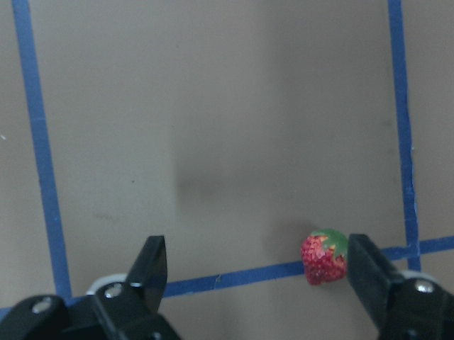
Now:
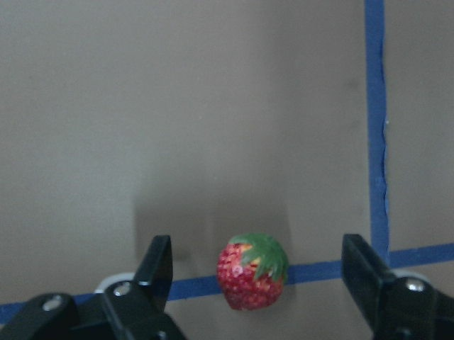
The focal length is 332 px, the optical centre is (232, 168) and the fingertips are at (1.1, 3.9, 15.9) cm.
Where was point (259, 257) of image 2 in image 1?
[334, 244]
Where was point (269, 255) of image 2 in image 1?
[341, 242]
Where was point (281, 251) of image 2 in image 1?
[345, 240]
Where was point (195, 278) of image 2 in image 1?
[281, 264]
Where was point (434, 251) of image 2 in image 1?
[451, 241]
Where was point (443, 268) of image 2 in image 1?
out of view
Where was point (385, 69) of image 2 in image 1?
[409, 112]
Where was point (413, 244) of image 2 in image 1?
[437, 235]
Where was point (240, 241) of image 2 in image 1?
[318, 234]
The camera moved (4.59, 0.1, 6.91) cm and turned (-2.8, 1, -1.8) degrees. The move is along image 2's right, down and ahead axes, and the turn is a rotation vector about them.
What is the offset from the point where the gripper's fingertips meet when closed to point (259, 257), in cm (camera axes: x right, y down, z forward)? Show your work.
Match in image 1: (334, 244)
Lens distortion: small
With the camera's turn undone = (334, 244) rotated by (2.8, -1, 1.8) degrees = (325, 230)
Shift in x = 325 - 259 = 66 px
Pixels from centre = 325 - 232 = 93 px
Depth = (focal length · move right - pixels from centre · move ahead) / shift = (332 · 4.59 - 93 · 6.91) / 66 = (1523.88 - 642.63) / 66 = 881.25 / 66 = 13.4 cm
Right of the camera = (x - centre x) · depth / focal length = (259 - 232) · 13.4 / 332 = 1.1 cm
Down from the camera = (y - centre y) · depth / focal length = (257 - 168) · 13.4 / 332 = 3.6 cm
Offset = (right, down, depth) - fingertips = (1.1, 3.6, 13.4) - (1.1, 3.9, 15.9) = (0.0, -0.3, -2.5) cm
Between the fingers? yes
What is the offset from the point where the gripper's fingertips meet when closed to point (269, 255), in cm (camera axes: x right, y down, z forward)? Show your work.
Match in image 1: (341, 242)
Lens distortion: small
With the camera's turn undone = (341, 242) rotated by (2.8, -1, 1.8) degrees = (332, 228)
Shift in x = 332 - 269 = 63 px
Pixels from centre = 332 - 232 = 100 px
Depth = (focal length · move right - pixels from centre · move ahead) / shift = (332 · 4.59 - 100 · 6.91) / 63 = (1523.88 - 691) / 63 = 832.88 / 63 = 13.2 cm
Right of the camera = (x - centre x) · depth / focal length = (269 - 232) · 13.2 / 332 = 1.5 cm
Down from the camera = (y - centre y) · depth / focal length = (255 - 168) · 13.2 / 332 = 3.5 cm
Offset = (right, down, depth) - fingertips = (1.5, 3.5, 13.2) - (1.1, 3.9, 15.9) = (0.4, -0.4, -2.7) cm
Between the fingers? maybe
